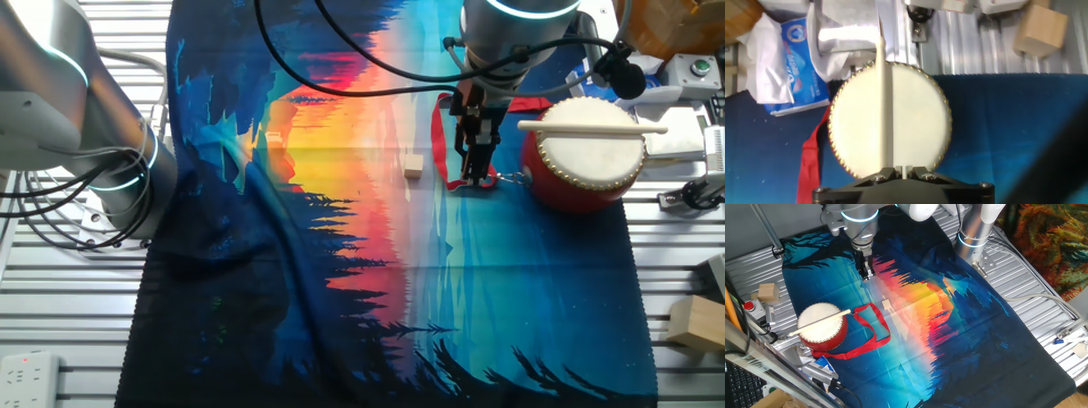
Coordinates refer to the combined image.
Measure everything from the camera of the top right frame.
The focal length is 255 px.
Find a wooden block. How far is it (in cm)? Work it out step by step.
Location: (1039, 29)
Endpoints: (1018, 25), (1063, 39)
Span in pixels = sqrt((1063 - 1018)^2 + (39 - 25)^2) = 47 px
True span: about 8.0 cm
Distance from the camera = focal length * true span / span in pixels = 255 * 8.0 / 47 = 43.4 cm
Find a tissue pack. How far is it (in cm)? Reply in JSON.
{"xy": [789, 62], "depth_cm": 39.6}
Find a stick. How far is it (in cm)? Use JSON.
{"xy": [880, 108], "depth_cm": 32.7}
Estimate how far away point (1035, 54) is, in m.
0.48
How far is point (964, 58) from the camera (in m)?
0.47
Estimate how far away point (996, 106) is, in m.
0.46
